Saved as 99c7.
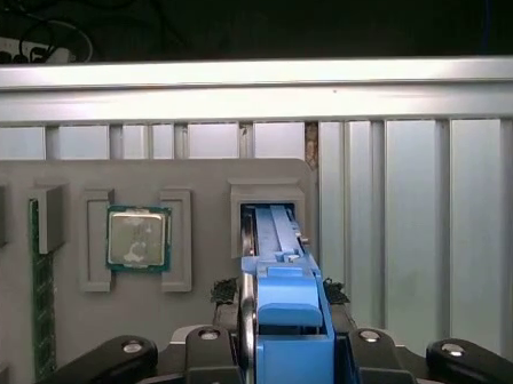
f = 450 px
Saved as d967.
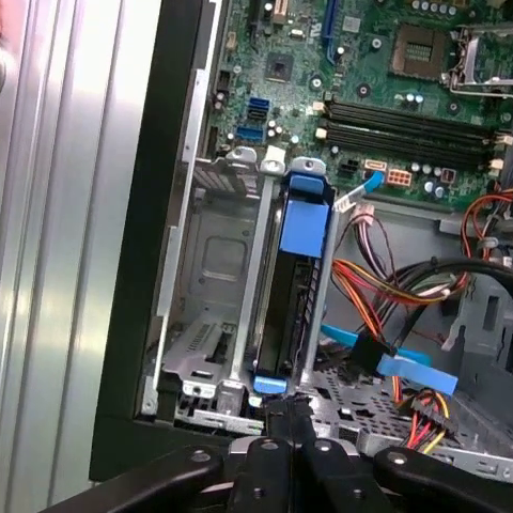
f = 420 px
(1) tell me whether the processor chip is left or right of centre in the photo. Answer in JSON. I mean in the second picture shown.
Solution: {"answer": "right"}
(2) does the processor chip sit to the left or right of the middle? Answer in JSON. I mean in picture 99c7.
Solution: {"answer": "left"}
